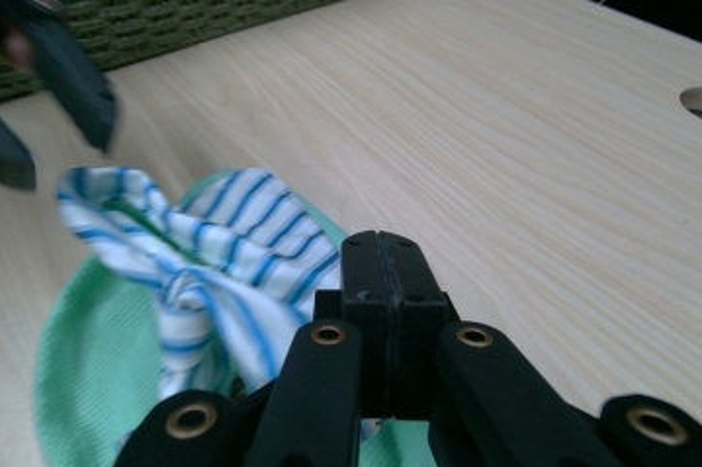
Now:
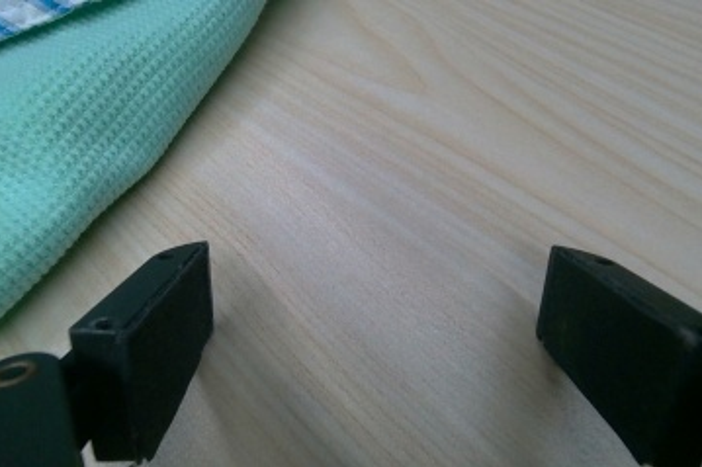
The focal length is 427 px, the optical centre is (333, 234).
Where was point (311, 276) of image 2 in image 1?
out of view
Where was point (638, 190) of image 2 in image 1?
out of view
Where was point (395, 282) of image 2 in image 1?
out of view
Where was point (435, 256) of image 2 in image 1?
out of view
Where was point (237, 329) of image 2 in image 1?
out of view
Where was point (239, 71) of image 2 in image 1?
hidden
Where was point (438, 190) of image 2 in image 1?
out of view
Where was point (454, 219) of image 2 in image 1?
out of view
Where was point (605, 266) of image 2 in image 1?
on the gripper
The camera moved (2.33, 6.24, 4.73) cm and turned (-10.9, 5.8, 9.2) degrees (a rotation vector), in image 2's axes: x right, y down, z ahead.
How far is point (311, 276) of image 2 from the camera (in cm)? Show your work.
Same point in image 1: out of view, so can't triangulate
Depth ≈ 11.1 cm
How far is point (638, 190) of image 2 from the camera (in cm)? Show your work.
Same point in image 1: out of view, so can't triangulate
Depth ≈ 12.3 cm
